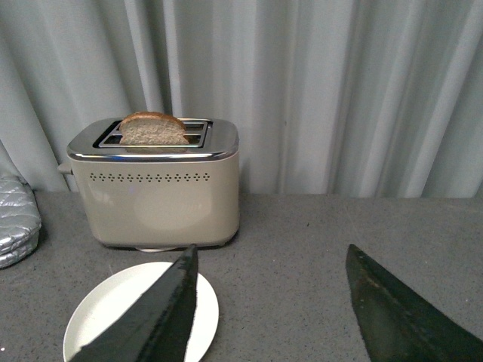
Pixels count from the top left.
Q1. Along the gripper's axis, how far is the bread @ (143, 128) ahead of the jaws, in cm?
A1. 33.0 centimetres.

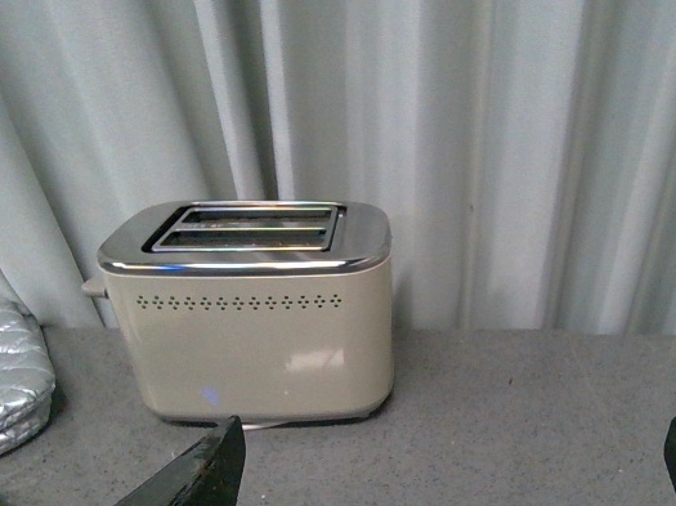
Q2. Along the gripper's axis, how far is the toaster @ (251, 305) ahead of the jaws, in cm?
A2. 29.6 centimetres.

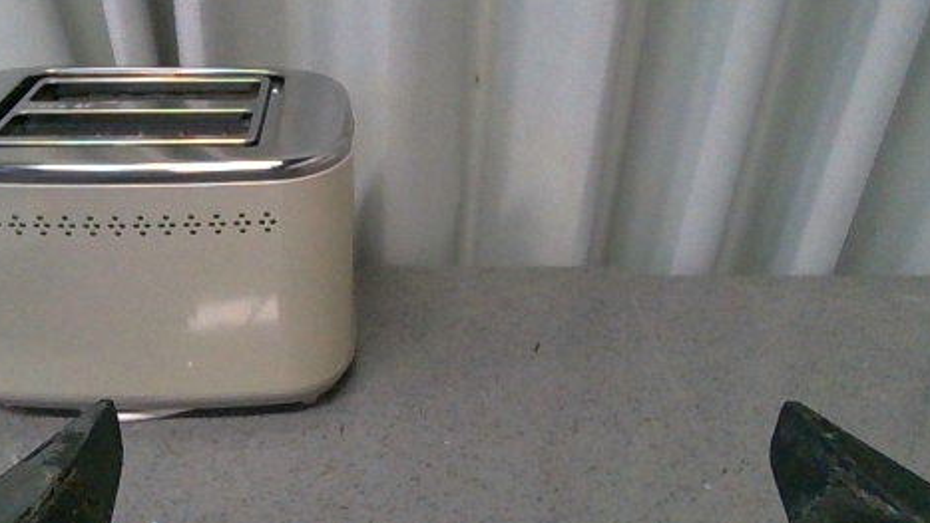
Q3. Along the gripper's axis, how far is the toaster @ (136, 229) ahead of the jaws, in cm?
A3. 29.6 centimetres.

